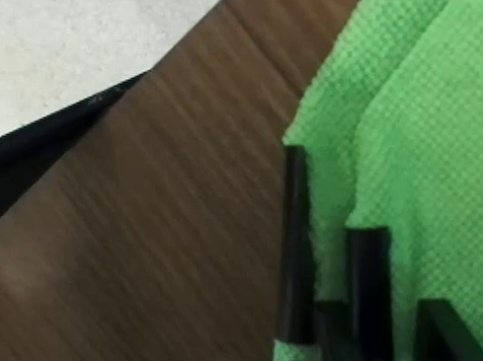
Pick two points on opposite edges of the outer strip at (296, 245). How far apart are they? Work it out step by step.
Actual span ≈ 4.8 cm
Edge pixels: (296, 145), (296, 344)
Span in the image = 344 − 145 = 199 px
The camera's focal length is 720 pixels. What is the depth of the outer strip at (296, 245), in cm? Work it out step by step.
Distance from the camera = focal length × actual span ÷ span in the image = 720 × 4.8 ÷ 199 = 17.4 cm
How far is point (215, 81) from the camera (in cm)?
18.3
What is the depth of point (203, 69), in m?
0.183
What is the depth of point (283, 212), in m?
0.179
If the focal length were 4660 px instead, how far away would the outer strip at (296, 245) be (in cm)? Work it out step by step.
Distance from the camera = focal length × actual span ÷ span in the image = 4660 × 4.8 ÷ 199 = 112.4 cm
